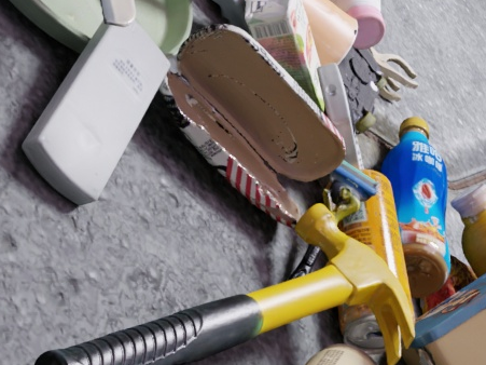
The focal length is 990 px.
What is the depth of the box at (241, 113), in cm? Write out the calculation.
Edge pixels: (173, 58), (314, 199)
Physical size across the line of sight ≈ 14.8 cm
Size in pixels = √((314 − 173)² + (199 − 58)²) = 199 px
Distance from the camera = focal length × physical size ÷ size in pixels = 990 × 14.8 ÷ 199 = 73.6 cm
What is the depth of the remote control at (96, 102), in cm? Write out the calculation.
Edge pixels: (148, 34), (49, 185)
Physical size across the line of sight ≈ 11.4 cm
Size in pixels = √((148 − 49)² + (185 − 34)²) = 181 px
Distance from the camera = focal length × physical size ÷ size in pixels = 990 × 11.4 ÷ 181 = 62.4 cm
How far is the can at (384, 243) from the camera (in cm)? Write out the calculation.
Edge pixels: (379, 171), (373, 356)
Physical size across the line of sight ≈ 14.9 cm
Size in pixels = √((379 − 373)² + (356 − 171)²) = 185 px
Distance from the camera = focal length × physical size ÷ size in pixels = 990 × 14.9 ÷ 185 = 79.7 cm
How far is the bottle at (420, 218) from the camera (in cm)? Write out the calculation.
Edge pixels: (402, 122), (442, 286)
Physical size across the line of sight ≈ 15.8 cm
Size in pixels = √((442 − 402)² + (286 − 122)²) = 169 px
Distance from the camera = focal length × physical size ÷ size in pixels = 990 × 15.8 ÷ 169 = 92.6 cm
